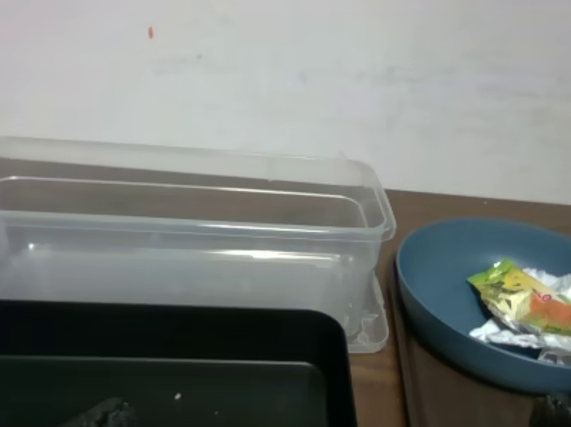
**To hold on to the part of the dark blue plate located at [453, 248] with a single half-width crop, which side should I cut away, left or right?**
left

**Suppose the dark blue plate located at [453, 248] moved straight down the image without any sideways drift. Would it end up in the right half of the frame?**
yes

